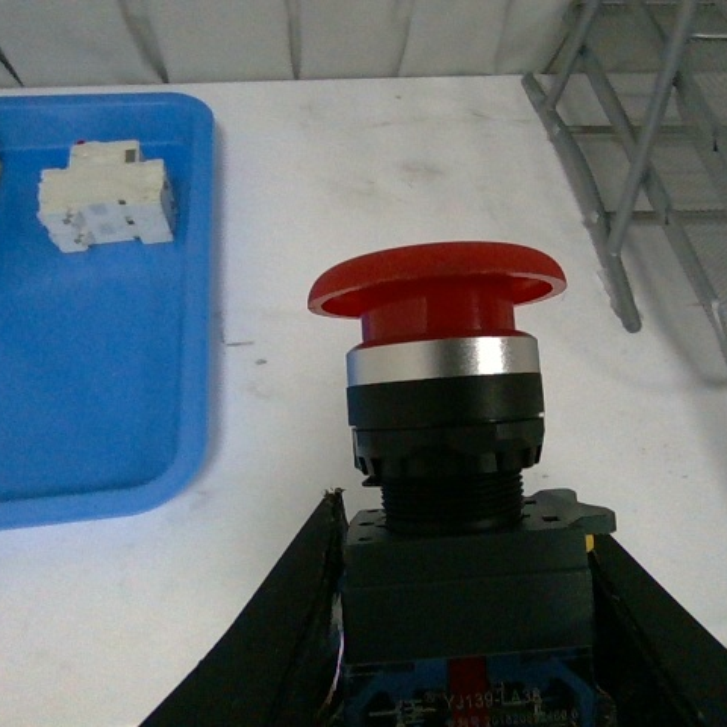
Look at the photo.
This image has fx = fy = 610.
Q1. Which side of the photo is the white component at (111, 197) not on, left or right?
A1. right

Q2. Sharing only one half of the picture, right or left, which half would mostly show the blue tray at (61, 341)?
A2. left

